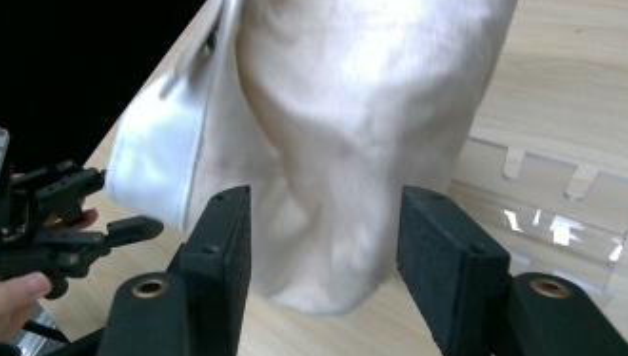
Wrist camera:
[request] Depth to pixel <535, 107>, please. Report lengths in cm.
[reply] 34.4 cm.
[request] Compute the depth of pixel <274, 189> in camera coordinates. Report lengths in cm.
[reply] 17.6 cm.
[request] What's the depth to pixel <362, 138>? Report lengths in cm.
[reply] 15.6 cm.
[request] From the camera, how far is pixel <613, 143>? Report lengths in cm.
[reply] 30.8 cm.
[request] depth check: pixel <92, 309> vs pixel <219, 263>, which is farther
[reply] Pixel <92, 309>.
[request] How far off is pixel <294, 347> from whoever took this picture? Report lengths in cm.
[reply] 32.4 cm.
